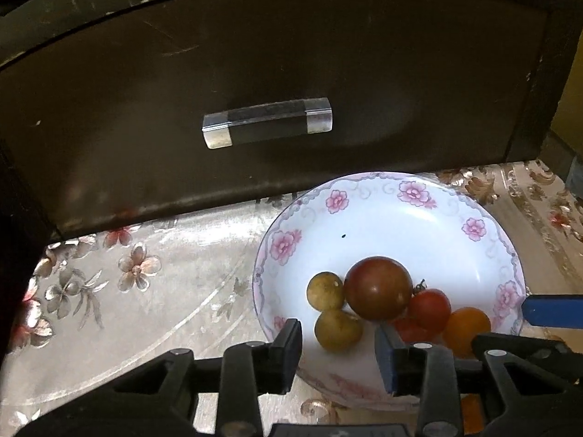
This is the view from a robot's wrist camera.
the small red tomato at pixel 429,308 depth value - 20.4 cm.
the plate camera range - 26.9 cm.
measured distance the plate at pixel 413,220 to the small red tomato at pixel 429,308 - 8.8 cm.
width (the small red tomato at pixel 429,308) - 2.6 cm.
